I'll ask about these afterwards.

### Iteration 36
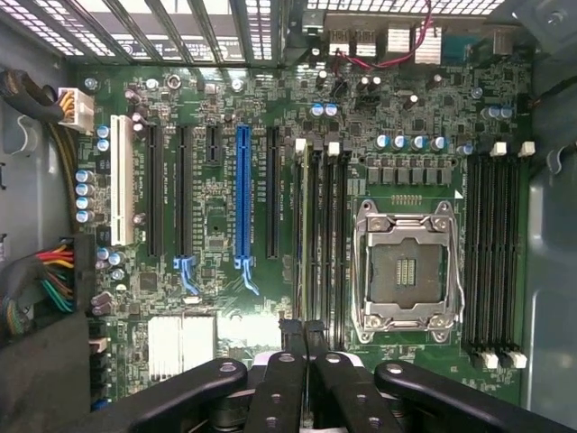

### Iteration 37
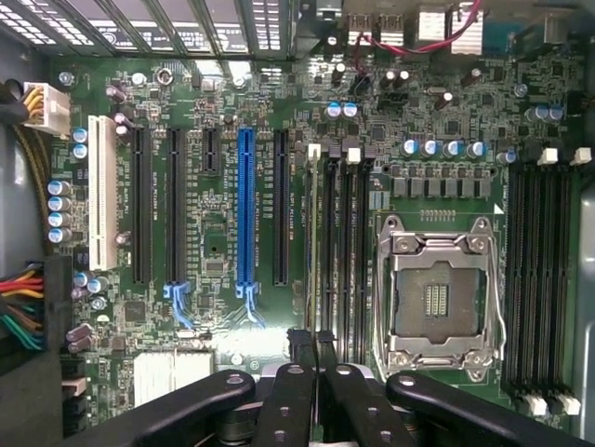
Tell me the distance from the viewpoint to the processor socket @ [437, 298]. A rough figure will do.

The photo places the processor socket @ [437, 298] at a depth of 22 cm.

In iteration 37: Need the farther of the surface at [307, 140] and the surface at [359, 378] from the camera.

Between the surface at [307, 140] and the surface at [359, 378], the greater distance from the camera belongs to the surface at [307, 140].

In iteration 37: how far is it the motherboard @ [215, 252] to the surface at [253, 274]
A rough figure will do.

The Euclidean distance from the motherboard @ [215, 252] to the surface at [253, 274] measures 3 cm.

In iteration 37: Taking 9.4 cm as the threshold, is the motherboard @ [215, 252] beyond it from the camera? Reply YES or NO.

YES

